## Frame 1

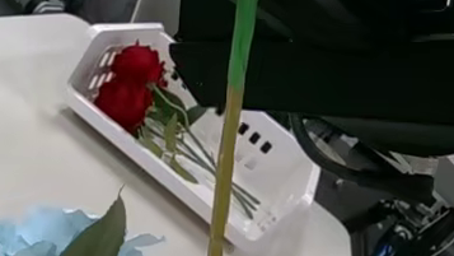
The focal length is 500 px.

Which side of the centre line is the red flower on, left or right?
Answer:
Left.
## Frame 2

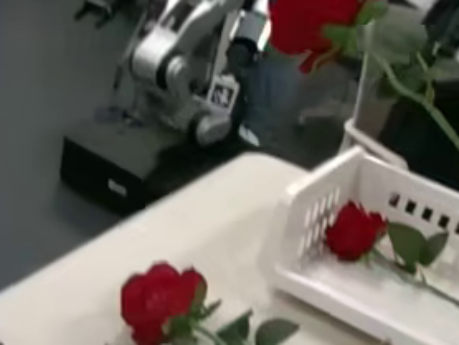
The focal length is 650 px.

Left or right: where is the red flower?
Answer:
Right.
